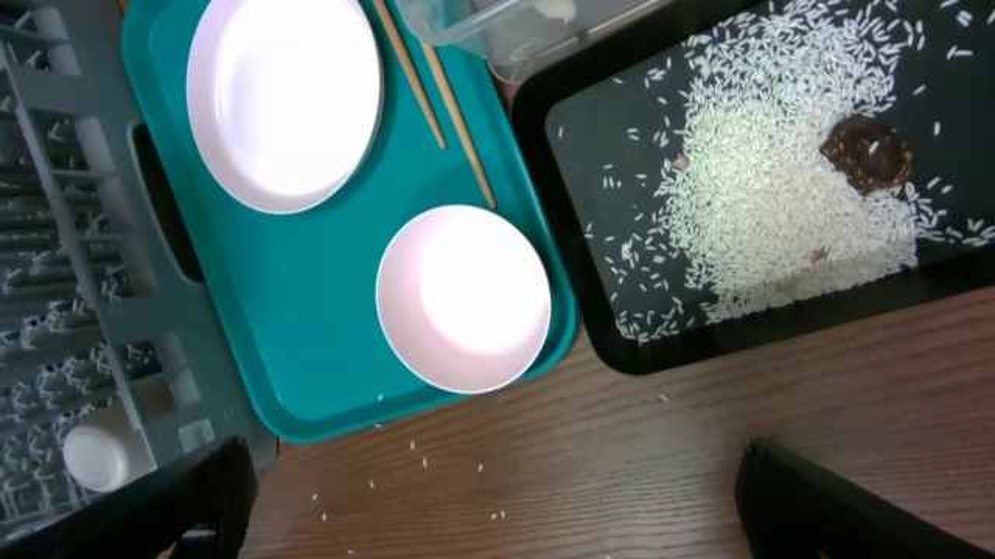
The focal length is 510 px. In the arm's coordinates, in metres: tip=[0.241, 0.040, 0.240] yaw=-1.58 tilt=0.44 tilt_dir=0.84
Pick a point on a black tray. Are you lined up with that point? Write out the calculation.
Black tray: pixel (955, 270)
Where the gripper would land: (623, 282)
Offset right in the image: about 0.167 m
Offset up in the image: about 0.018 m
Image right, in the arm's axes = (cos(yaw), sin(yaw)) = (cos(-1.58), sin(-1.58)) = (-0.009, -1.000)
Image up, in the arm's axes = (-sin(yaw), cos(yaw)) = (1.000, -0.009)
Move = offset right * image right + offset up * image up = 0.167 * (-0.009, -1.000) + 0.018 * (1.000, -0.009) = (0.016, -0.167) m
Goal = tip + move = (0.241, 0.040) + (0.016, -0.167) = (0.257, -0.127) m
Distance to move = sqrt(0.016^2 + (-0.167)^2) = 0.168 m
Lined up (within 0.02 m)? 0.168 >= 0.02, so no
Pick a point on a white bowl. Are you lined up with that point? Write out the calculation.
White bowl: pixel (464, 303)
Where the gripper would land: (623, 282)
Offset right in the image: about -0.111 m
Offset up in the image: about -0.022 m
Image right, in the arm's axes = (cos(yaw), sin(yaw)) = (cos(-1.58), sin(-1.58)) = (-0.009, -1.000)
Image up, in the arm's axes = (-sin(yaw), cos(yaw)) = (1.000, -0.009)
Move = offset right * image right + offset up * image up = -0.111 * (-0.009, -1.000) + (-0.022) * (1.000, -0.009) = (-0.021, 0.111) m
Goal = tip + move = (0.241, 0.040) + (-0.021, 0.111) = (0.220, 0.151) m
Distance to move = sqrt((-0.021)^2 + 0.111^2) = 0.113 m
Lined up (within 0.02 m)? 0.113 >= 0.02, so no
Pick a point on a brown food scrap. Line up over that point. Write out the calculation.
Brown food scrap: pixel (876, 168)
Where the gripper would land: (623, 282)
Offset right in the image: about 0.128 m
Offset up in the image: about 0.070 m
Image right, in the arm's axes = (cos(yaw), sin(yaw)) = (cos(-1.58), sin(-1.58)) = (-0.009, -1.000)
Image up, in the arm's axes = (-sin(yaw), cos(yaw)) = (1.000, -0.009)
Move = offset right * image right + offset up * image up = 0.128 * (-0.009, -1.000) + 0.070 * (1.000, -0.009) = (0.069, -0.129) m
Goal = tip + move = (0.241, 0.040) + (0.069, -0.129) = (0.310, -0.089) m
Distance to move = sqrt(0.069^2 + (-0.129)^2) = 0.146 m
Lined up before moving (within 0.02 m)? 0.146 >= 0.02, so no
